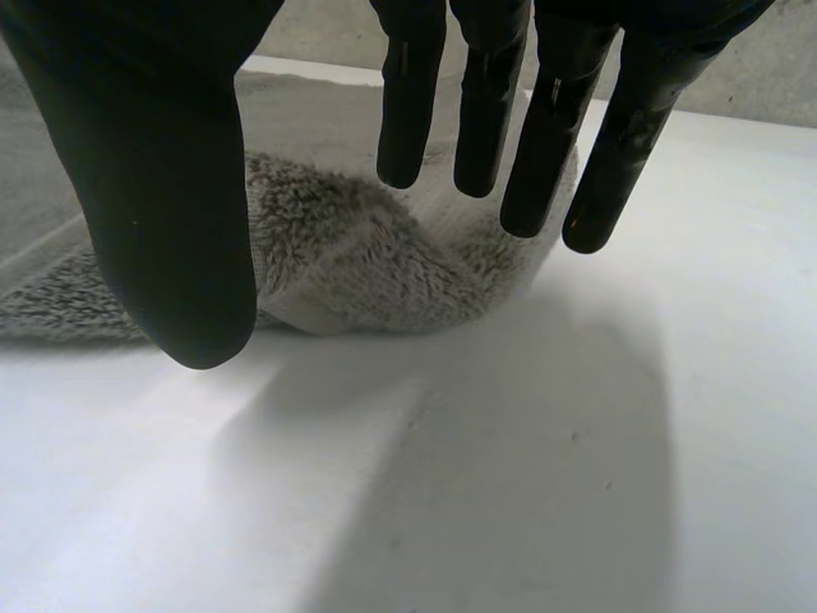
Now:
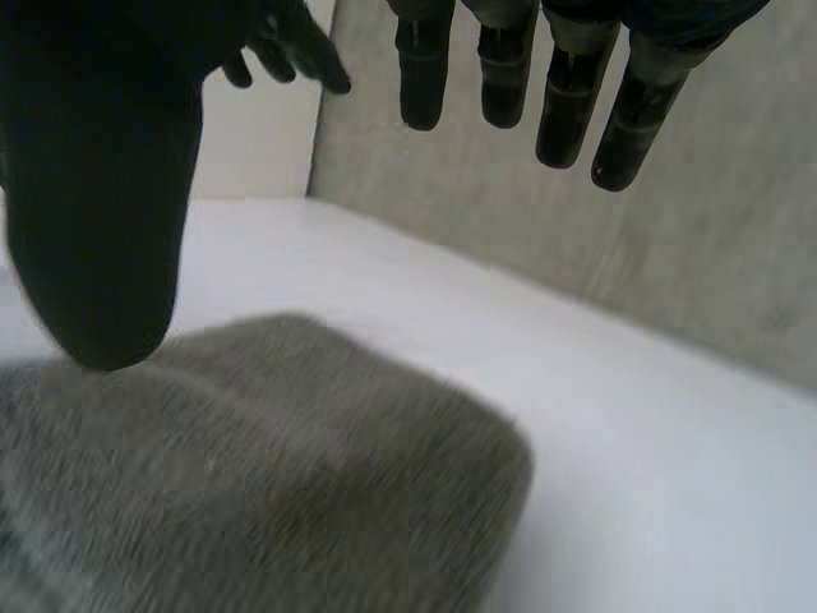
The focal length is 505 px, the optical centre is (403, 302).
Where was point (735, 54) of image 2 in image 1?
out of view
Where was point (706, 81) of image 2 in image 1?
out of view
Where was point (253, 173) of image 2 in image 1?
out of view
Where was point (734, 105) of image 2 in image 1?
out of view
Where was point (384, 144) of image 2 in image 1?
out of view
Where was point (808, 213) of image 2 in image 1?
out of view
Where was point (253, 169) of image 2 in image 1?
out of view
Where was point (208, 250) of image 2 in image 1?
out of view
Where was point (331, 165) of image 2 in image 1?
out of view
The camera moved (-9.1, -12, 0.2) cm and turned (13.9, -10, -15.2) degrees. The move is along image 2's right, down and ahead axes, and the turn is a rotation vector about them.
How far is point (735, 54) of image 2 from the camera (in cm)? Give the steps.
Match in image 1: out of view, so can't triangulate
Estimated depth ≈ 54.8 cm
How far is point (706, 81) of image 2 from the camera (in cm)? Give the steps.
Match in image 1: out of view, so can't triangulate
Estimated depth ≈ 56.8 cm
